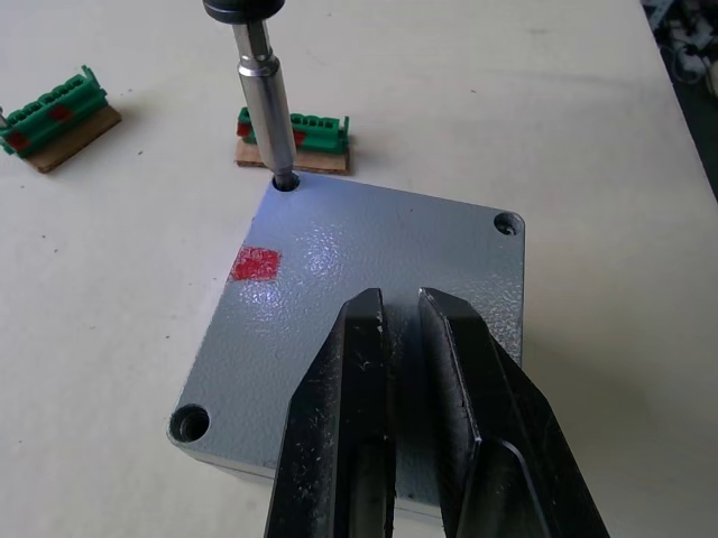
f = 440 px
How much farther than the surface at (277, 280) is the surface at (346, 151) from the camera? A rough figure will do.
9 centimeters
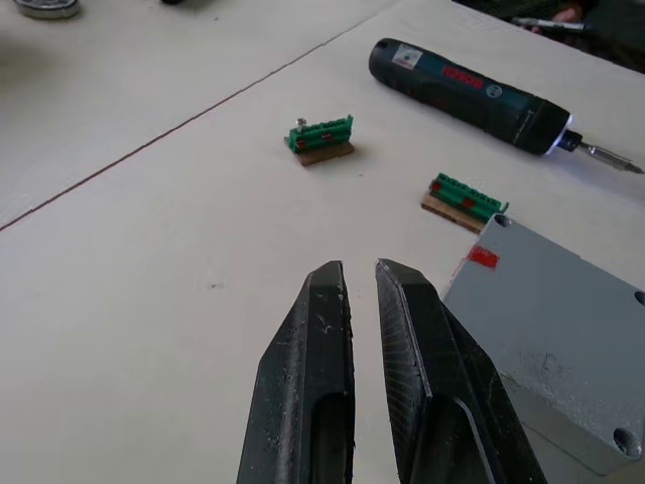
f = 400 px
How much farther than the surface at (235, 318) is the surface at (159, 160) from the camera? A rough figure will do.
6 centimeters
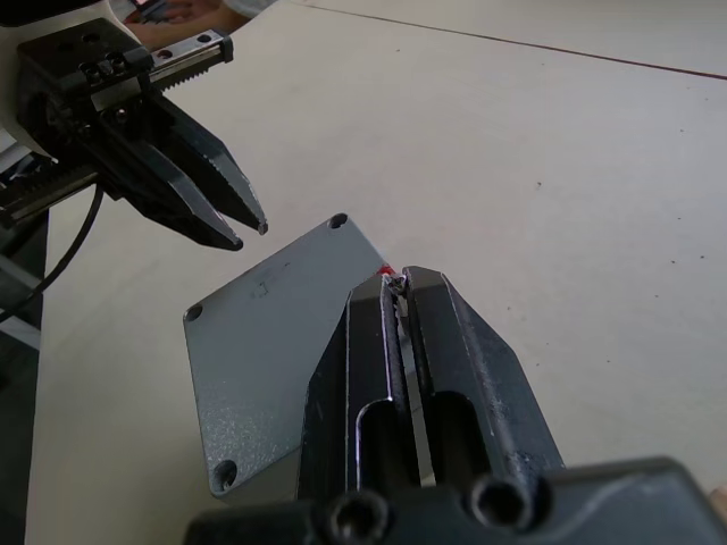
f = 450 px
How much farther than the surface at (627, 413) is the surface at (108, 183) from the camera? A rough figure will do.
3 centimeters
